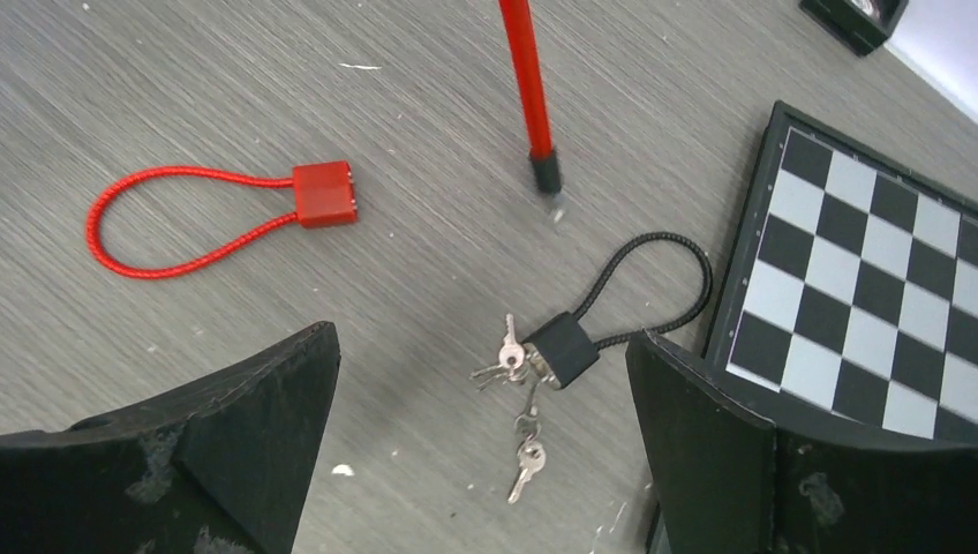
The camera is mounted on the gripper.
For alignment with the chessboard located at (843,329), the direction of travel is right.
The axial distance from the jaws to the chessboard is 93mm.
